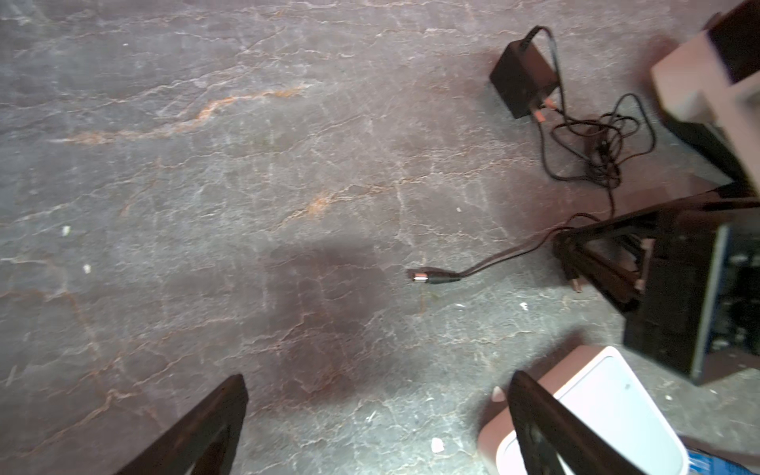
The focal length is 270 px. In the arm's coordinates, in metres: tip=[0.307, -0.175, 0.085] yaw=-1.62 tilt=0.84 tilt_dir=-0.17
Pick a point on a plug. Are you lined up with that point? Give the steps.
Plug: pixel (523, 78)
Where the gripper would land if lowered straight down: (357, 371)
Gap right in the picture ~ 0.133 m
Gap up in the picture ~ 0.210 m
Picture right, in the arm's axes = (cos(yaw), sin(yaw)) = (cos(-1.62), sin(-1.62)) = (-0.049, -0.999)
Picture up, in the arm's axes = (-sin(yaw), cos(yaw)) = (0.999, -0.049)
Move = gap right * picture right + gap up * picture up = 0.133 * (-0.049, -0.999) + 0.210 * (0.999, -0.049) = (0.203, -0.143) m
New position = tip + move = (0.307, -0.175) + (0.203, -0.143) = (0.510, -0.318) m
Distance to move = sqrt(0.203**2 + (-0.143)**2) = 0.248 m
Lined up (within 0.02 m)? 0.248 >= 0.02, so no
